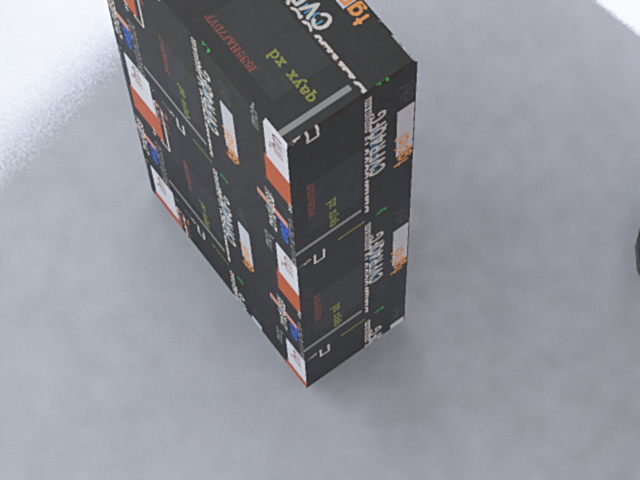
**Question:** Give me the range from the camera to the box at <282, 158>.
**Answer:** The camera is 45.1 cm from the box at <282, 158>.

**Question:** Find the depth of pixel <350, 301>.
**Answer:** The camera is 55.7 cm from pixel <350, 301>.

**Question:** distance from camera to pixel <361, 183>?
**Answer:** It's roughly 49.0 cm from the lens.

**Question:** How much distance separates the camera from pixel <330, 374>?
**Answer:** Somewhere near 59.9 cm.

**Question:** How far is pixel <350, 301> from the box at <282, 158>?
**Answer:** Straight line: 11.4 cm.

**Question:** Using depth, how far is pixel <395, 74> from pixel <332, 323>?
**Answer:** They're about 13.0 cm apart.

